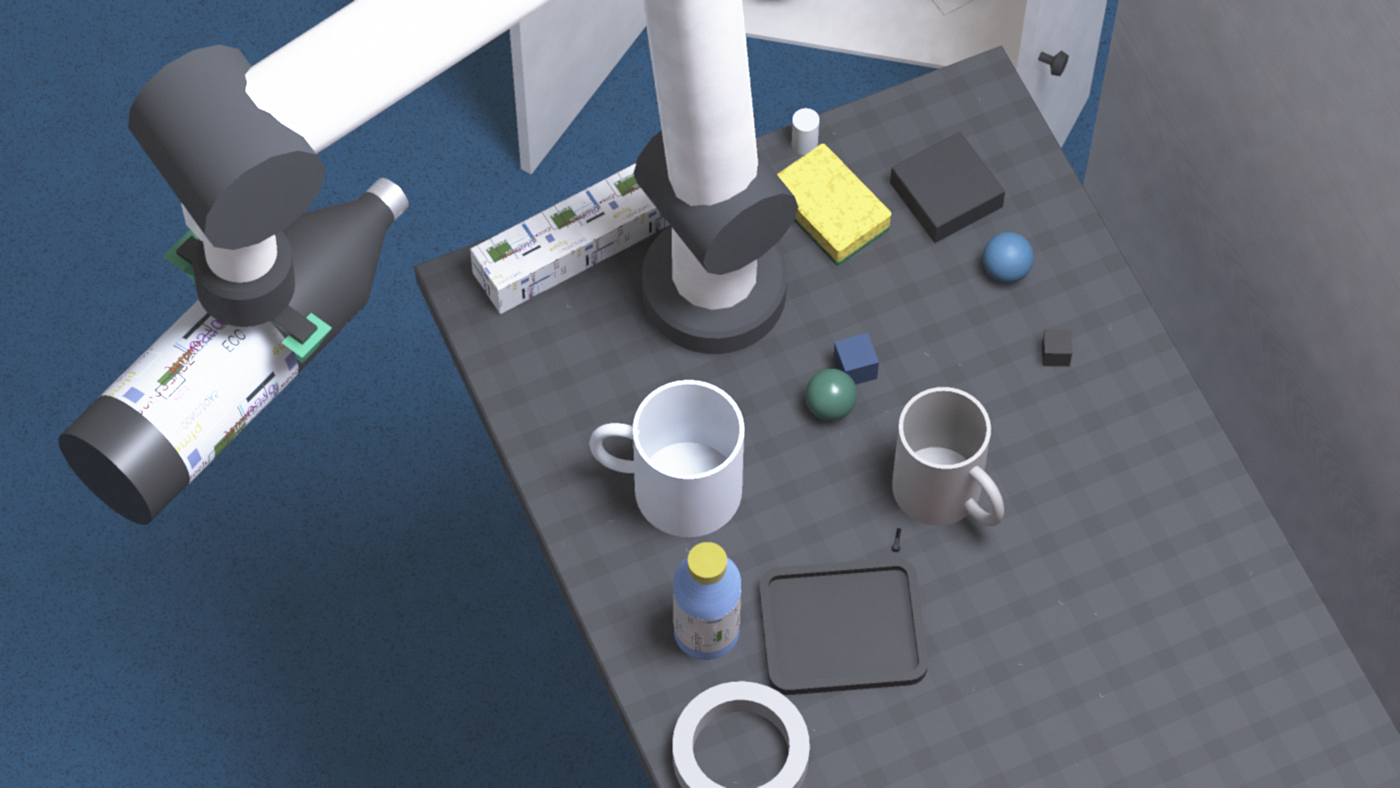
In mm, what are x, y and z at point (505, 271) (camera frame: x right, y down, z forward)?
(-161, -102, 2878)

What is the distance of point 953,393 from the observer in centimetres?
275.9

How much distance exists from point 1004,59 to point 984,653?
567 mm

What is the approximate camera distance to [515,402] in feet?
9.408

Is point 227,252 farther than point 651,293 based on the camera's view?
No

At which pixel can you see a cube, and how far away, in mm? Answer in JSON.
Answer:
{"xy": [1057, 347], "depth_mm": 2867}

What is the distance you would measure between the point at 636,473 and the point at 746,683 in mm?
193

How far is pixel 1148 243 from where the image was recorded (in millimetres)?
3241

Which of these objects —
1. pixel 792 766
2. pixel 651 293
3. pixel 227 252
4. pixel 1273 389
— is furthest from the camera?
pixel 1273 389

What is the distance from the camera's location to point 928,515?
9.191ft

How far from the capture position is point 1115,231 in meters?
3.317

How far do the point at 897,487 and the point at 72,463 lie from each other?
27.40 inches

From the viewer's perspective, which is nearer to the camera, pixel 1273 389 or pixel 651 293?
pixel 651 293

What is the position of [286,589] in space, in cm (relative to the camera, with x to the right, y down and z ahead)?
(-45.1, 21.3, 378.5)

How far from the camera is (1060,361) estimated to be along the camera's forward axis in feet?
9.439

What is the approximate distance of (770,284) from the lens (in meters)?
2.881

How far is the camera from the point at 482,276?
114.10 inches

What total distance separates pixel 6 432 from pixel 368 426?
15.91 inches
